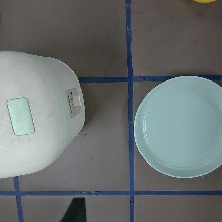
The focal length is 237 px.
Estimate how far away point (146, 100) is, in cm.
44.6
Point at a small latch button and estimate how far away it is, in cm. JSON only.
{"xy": [76, 101], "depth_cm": 38.6}
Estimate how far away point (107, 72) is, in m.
0.458
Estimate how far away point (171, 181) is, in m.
0.501
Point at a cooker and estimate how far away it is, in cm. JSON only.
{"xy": [20, 116], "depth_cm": 28.6}
